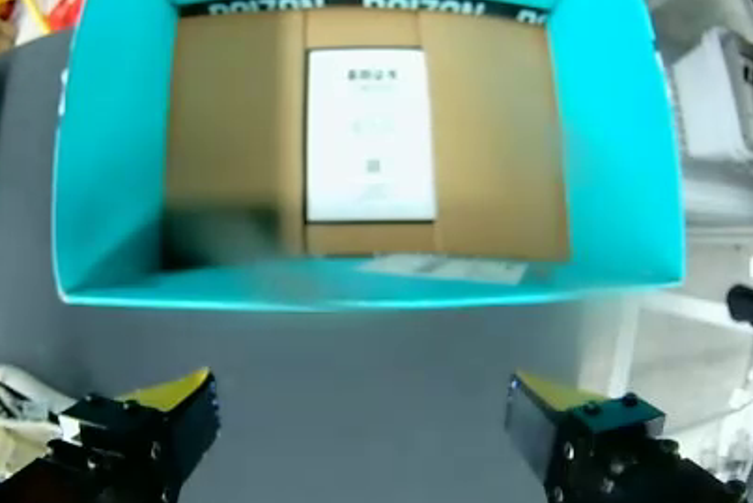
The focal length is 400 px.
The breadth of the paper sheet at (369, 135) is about 11.2 cm.
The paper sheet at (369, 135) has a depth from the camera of 34.5 cm.
